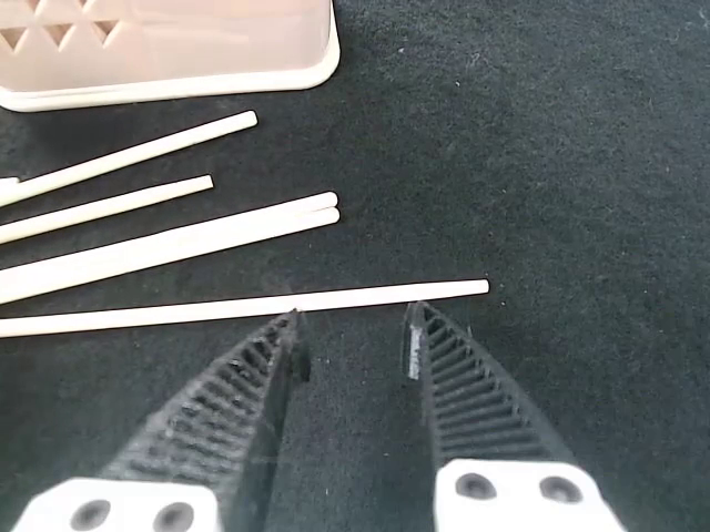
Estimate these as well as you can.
- closer to viewer point 320,90 vs point 318,350: Point 318,350.
- point 49,313 z-depth: 17.6 centimetres.
- point 192,195 depth: 19.4 centimetres.
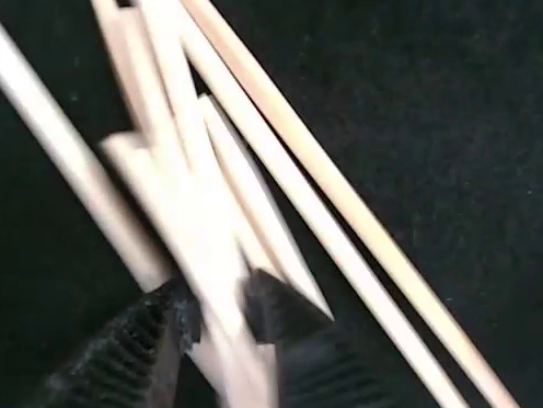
- point 530,407 z-depth: 16.3 centimetres.
- point 396,206 depth: 13.1 centimetres.
